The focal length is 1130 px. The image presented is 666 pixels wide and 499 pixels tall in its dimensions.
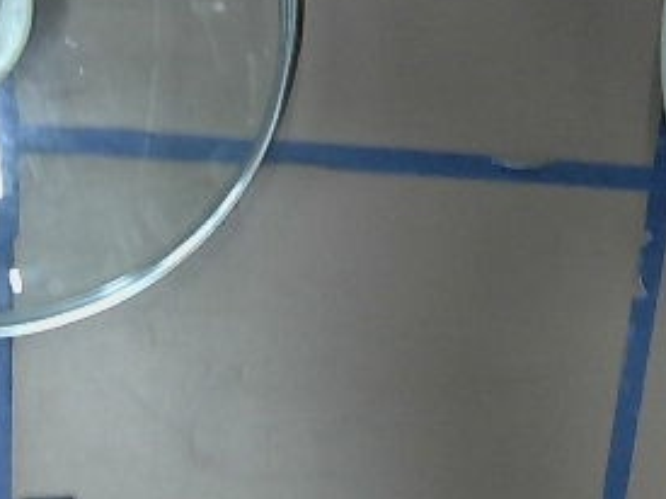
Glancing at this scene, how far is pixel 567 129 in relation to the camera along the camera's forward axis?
0.412m

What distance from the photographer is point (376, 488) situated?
0.444 metres

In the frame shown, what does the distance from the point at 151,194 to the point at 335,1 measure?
0.315 ft

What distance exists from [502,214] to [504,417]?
8.1 centimetres

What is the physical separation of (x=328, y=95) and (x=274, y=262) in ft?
0.213

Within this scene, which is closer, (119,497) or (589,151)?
(589,151)

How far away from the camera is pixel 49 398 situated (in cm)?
43.0

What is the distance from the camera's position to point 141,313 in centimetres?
42.4

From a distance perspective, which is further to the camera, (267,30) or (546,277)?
(546,277)

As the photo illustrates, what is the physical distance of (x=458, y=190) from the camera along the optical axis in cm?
41.6

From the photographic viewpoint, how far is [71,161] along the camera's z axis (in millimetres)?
408

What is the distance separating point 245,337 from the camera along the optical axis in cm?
42.7

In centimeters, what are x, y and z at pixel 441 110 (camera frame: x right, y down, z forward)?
(3.9, -5.0, 40.9)

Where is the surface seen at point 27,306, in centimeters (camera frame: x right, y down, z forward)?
(-11.3, 2.1, 42.1)

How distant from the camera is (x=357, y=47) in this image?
0.402 metres

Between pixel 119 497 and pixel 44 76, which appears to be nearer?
pixel 44 76

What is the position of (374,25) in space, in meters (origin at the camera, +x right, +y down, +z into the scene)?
(0.015, -0.079, 0.401)

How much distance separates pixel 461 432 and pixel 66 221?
0.557ft

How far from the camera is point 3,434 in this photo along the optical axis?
0.433 meters
